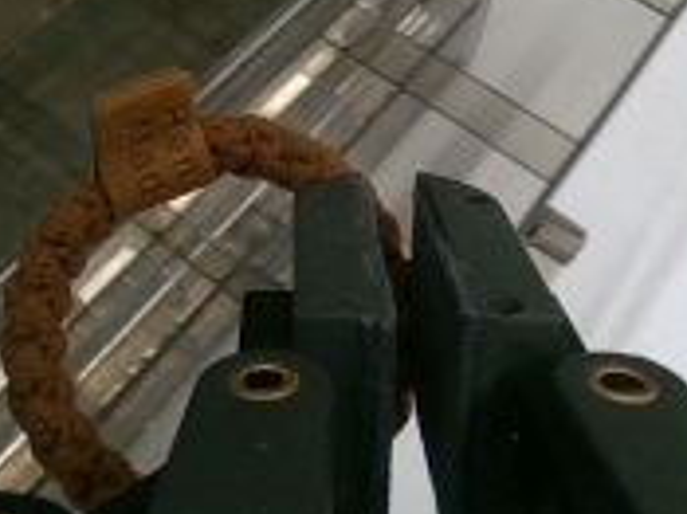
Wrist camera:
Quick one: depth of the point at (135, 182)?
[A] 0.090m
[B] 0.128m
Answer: A
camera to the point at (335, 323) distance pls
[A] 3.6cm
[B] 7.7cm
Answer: B
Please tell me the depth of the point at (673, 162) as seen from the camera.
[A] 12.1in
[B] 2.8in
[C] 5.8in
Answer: A
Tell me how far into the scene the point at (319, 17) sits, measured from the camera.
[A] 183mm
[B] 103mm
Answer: A
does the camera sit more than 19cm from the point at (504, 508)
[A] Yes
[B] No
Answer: B
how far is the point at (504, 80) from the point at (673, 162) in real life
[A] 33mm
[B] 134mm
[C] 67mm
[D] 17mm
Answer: C
